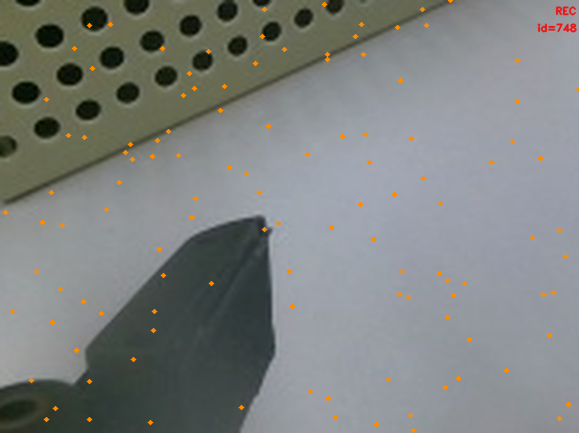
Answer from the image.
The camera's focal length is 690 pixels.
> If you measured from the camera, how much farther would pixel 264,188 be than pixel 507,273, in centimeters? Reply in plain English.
The depth of pixel 264,188 minus the depth of pixel 507,273 comes out to 5.3 centimeters.
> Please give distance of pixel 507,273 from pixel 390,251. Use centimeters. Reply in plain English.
A straight line from pixel 507,273 to pixel 390,251 would be 3.8 centimeters long.
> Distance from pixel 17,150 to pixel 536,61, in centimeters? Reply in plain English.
Between pixel 536,61 and pixel 17,150, the distance is 19.8 centimeters.
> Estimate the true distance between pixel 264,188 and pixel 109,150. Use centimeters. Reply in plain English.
Between pixel 264,188 and pixel 109,150, the distance is 6.6 centimeters.
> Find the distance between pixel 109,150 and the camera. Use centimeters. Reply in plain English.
The z-distance from the camera to pixel 109,150 is 27.9 centimeters.
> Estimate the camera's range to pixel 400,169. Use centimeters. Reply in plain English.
Seen from the camera, pixel 400,169 lies at a depth of 24.2 centimeters.
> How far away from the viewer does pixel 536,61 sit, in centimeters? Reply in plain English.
From where the picture was taken, pixel 536,61 is about 27.0 centimeters away.
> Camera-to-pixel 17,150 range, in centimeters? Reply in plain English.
Pixel 17,150 is at a depth of 26.3 centimeters.
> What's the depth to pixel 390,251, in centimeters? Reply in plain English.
Pixel 390,251 sits 21.6 centimeters from the camera.
